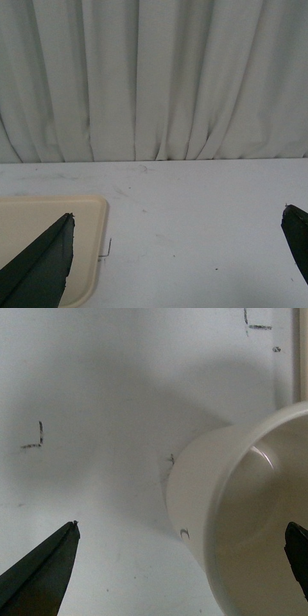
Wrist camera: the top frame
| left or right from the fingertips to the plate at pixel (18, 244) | Left |
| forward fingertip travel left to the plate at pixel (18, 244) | 0.210 meters |
